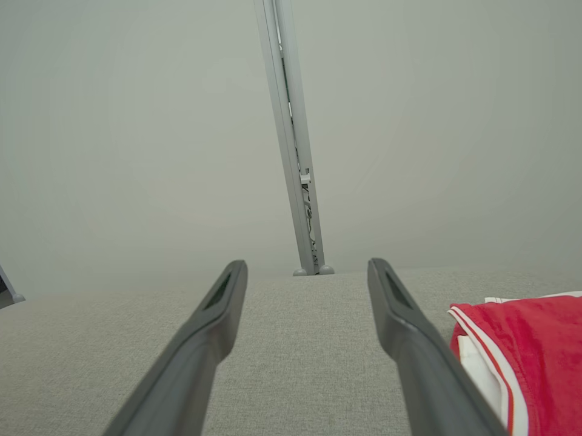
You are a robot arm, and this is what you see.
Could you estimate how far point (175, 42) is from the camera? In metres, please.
0.632 m.

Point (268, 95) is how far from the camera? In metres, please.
0.653 m.

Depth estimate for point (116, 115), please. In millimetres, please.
707 mm.

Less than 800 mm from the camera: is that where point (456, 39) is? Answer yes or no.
Yes.

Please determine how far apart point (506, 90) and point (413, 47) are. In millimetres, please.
208 mm.

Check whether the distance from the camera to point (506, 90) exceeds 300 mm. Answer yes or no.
Yes.

